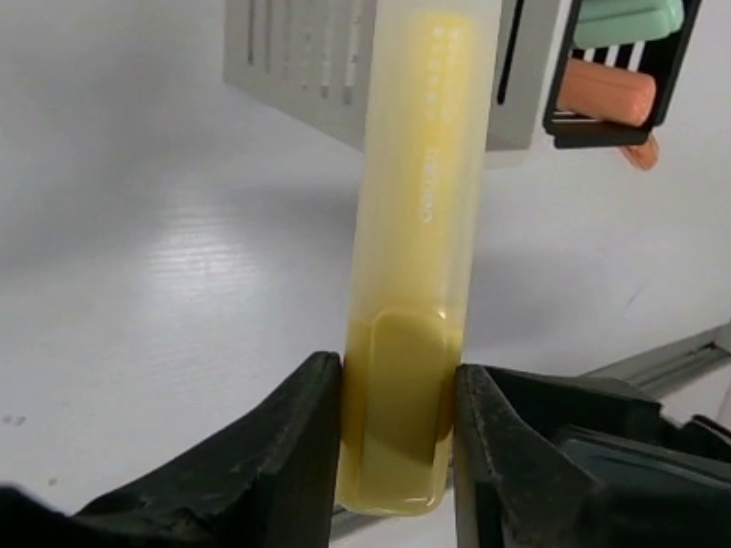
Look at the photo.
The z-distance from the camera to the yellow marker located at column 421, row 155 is 0.13 m.
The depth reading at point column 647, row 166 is 0.51 m.
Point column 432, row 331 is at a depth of 0.14 m.
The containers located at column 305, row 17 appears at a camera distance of 0.25 m.
